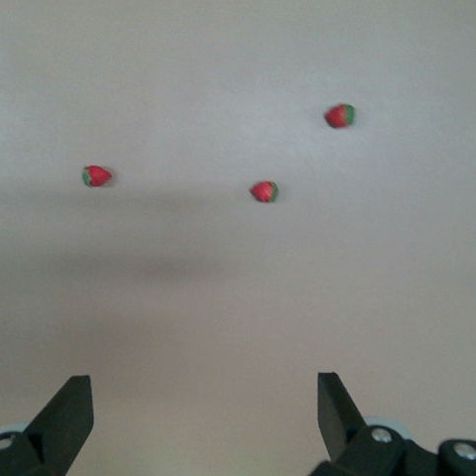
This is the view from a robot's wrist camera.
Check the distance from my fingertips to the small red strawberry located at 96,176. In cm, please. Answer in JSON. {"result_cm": 42.5}
